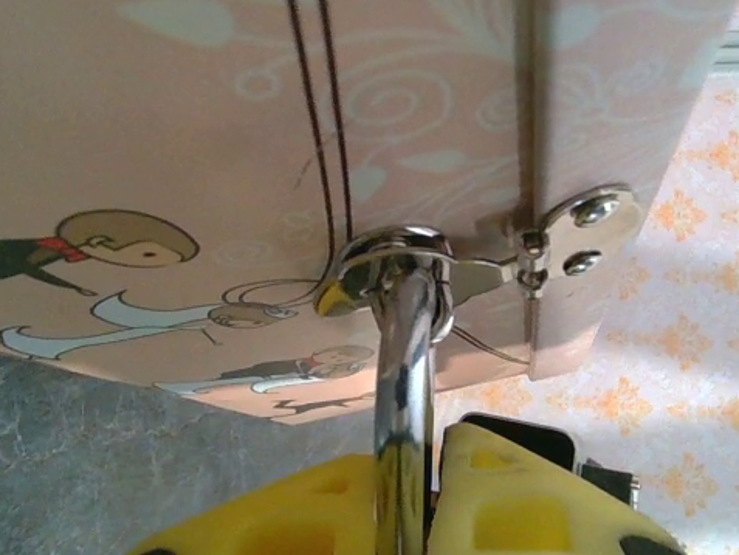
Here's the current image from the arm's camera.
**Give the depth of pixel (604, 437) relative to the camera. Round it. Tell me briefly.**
That's 63cm.

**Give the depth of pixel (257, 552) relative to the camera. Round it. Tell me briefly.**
That's 7cm.

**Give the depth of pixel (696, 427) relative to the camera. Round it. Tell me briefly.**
That's 61cm.

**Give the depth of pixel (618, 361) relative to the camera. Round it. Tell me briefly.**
That's 64cm.

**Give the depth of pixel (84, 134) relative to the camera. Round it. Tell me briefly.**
That's 6cm.

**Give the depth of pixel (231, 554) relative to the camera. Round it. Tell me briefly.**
That's 6cm.

